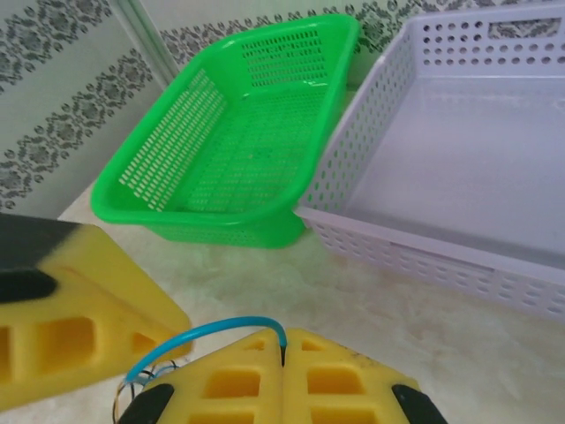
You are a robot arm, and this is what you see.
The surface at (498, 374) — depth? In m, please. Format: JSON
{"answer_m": 0.25}
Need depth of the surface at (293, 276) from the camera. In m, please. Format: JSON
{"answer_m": 0.35}
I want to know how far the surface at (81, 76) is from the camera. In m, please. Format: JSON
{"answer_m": 0.61}
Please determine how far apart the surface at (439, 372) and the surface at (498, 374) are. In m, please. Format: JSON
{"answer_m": 0.04}
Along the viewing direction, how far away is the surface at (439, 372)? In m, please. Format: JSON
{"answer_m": 0.26}
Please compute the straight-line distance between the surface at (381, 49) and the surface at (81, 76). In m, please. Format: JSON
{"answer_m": 0.51}
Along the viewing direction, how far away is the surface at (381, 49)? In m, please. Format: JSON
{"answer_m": 0.50}
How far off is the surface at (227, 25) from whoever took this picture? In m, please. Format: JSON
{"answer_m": 0.59}
